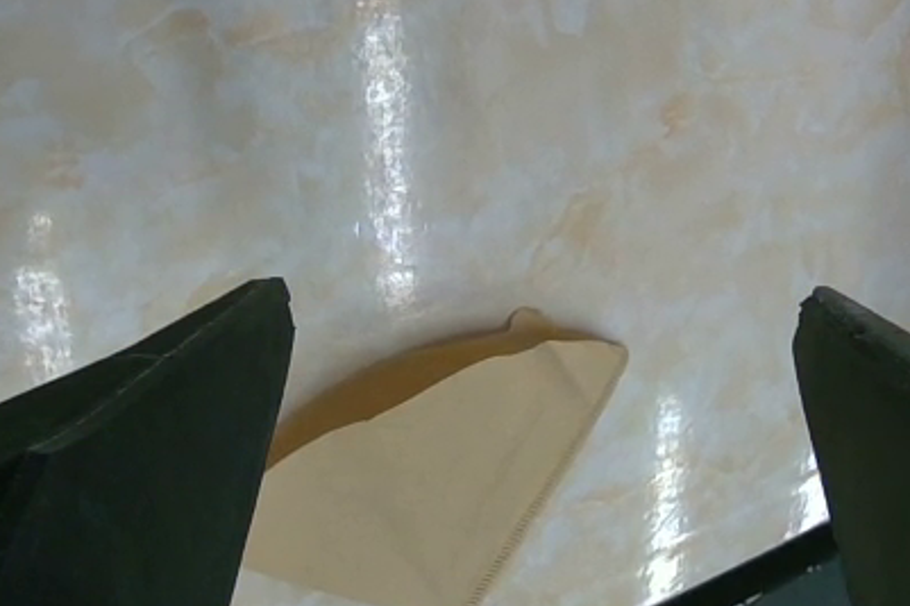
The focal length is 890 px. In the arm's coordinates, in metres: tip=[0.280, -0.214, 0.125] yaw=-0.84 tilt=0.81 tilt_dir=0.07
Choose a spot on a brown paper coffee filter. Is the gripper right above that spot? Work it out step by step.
Brown paper coffee filter: at (407, 484)
Going straight down, the gripper lands at: (320, 178)
Error right in the picture: about 0.018 m
Error up in the picture: about -0.097 m
Picture right, in the arm's axes = (cos(yaw), sin(yaw)) = (cos(-0.84), sin(-0.84)) = (0.667, -0.745)
Picture up, in the arm's axes = (-sin(yaw), cos(yaw)) = (0.745, 0.667)
Move = error right * picture right + error up * picture up = 0.018 * (0.667, -0.745) + (-0.097) * (0.745, 0.667) = (-0.060, -0.078) m
New position = tip + move = (0.280, -0.214) + (-0.060, -0.078) = (0.220, -0.292) m
Distance to move = sqrt((-0.060)^2 + (-0.078)^2) = 0.098 m
Lined up (within 0.02 m)? 0.098 >= 0.02, so no
